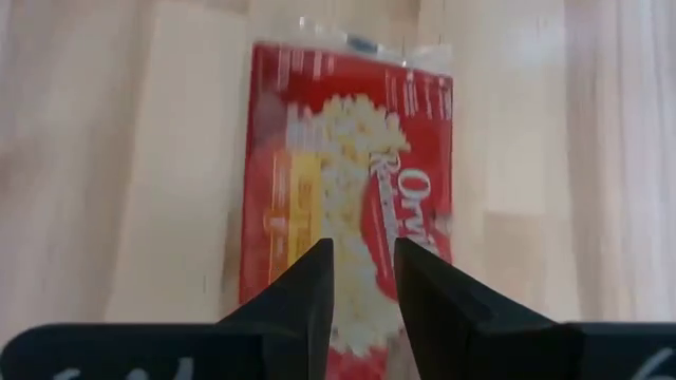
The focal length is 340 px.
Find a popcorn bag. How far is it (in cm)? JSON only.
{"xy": [349, 162], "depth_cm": 15.9}
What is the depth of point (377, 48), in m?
0.183
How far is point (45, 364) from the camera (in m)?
0.035
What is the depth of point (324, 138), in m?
0.158
